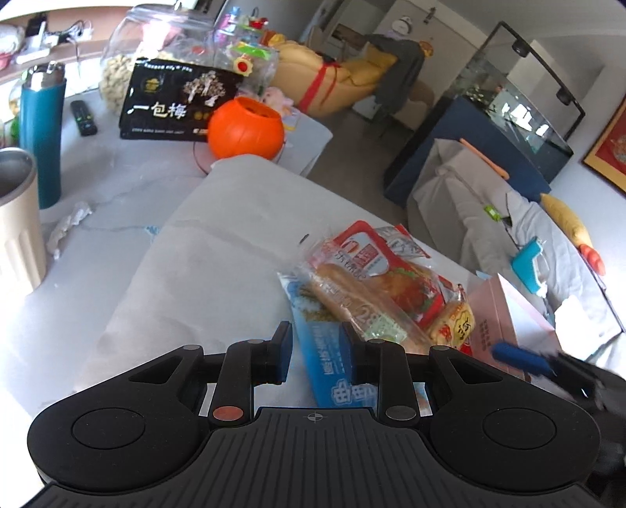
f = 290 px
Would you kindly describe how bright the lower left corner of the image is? Very bright, nearly washed out.
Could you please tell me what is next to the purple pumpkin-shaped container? The pumpkin-shaped container is actually orange, and a black packet with white lettering is next to it.
Let me know the depth of the pink box at pixel (x=508, y=312). Answer in a sentence. I'd estimate 29.9 cm.
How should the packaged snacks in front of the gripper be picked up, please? Gently, one at a time, without crushing them.
